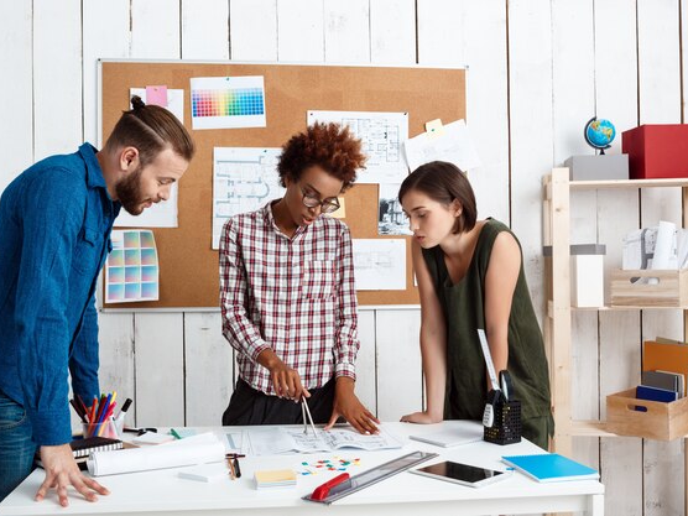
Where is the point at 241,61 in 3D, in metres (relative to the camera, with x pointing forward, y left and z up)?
(2.92, 0.42, 0.82)

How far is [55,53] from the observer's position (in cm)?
285

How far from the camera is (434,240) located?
2038 millimetres

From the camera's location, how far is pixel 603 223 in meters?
3.12

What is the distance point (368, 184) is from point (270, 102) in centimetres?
54

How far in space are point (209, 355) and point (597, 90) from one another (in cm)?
203

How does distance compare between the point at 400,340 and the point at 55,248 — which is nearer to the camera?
the point at 55,248

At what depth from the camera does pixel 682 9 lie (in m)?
3.15

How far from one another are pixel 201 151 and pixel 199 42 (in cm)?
45

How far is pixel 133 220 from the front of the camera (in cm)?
284

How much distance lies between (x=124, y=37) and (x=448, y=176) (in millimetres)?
1620

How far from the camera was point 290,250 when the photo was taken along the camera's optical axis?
225cm

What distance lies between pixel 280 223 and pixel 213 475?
39.5 inches

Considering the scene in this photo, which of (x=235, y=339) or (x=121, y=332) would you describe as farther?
(x=121, y=332)

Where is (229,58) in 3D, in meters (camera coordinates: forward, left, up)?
(2.93, 0.48, 0.83)

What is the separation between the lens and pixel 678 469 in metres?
3.13

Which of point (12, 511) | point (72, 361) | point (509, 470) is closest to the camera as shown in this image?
point (12, 511)

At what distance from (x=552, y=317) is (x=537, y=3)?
1372mm

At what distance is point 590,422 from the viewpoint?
297cm

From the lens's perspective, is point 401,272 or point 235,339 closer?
point 235,339

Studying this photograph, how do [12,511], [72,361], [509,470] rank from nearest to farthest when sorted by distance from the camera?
[12,511] < [509,470] < [72,361]

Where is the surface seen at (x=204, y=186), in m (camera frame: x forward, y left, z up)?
(2.90, 0.57, 0.30)

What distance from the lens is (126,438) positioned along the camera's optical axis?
1770 mm
